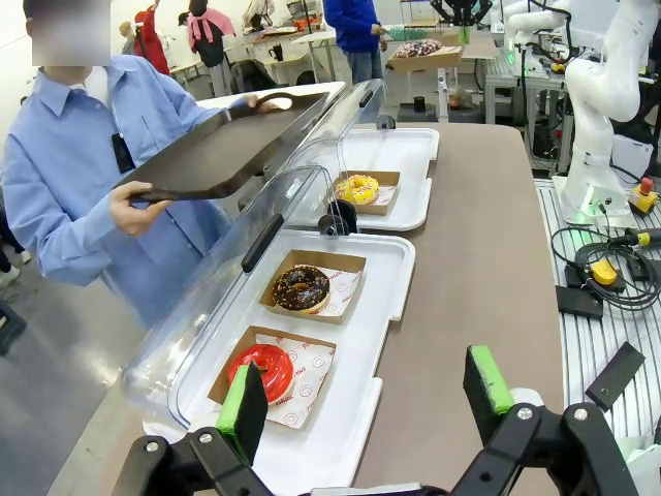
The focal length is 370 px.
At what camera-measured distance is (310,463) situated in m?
0.40

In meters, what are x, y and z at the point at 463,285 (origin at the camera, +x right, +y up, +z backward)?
(0.215, -0.052, -0.576)

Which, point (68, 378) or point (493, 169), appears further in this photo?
point (68, 378)

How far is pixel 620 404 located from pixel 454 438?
0.37 meters

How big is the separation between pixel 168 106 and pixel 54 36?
0.33m

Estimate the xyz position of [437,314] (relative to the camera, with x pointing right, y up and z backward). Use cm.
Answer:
(16.2, -9.2, -54.5)

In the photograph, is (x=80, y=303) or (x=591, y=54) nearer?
(x=591, y=54)

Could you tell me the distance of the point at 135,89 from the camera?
23.88 inches

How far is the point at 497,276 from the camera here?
57.8 cm

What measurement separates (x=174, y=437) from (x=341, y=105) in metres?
0.69

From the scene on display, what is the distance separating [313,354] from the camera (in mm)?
515

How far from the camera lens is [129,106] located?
59.3 cm

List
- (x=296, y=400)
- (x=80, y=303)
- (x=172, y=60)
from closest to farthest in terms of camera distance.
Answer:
(x=296, y=400), (x=80, y=303), (x=172, y=60)

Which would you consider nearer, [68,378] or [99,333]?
[68,378]

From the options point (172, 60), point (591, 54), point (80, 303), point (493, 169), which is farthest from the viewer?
point (172, 60)

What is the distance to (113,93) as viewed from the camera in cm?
56.0

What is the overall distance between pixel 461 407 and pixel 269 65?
416.7 cm

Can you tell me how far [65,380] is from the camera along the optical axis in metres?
1.66

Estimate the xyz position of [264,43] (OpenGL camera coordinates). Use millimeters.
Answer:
(-711, 2300, -3634)

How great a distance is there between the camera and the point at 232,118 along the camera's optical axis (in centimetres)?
75.8

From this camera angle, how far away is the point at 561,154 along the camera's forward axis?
218.4 centimetres

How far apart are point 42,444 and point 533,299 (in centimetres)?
219.7

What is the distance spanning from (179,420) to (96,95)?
22.35 inches
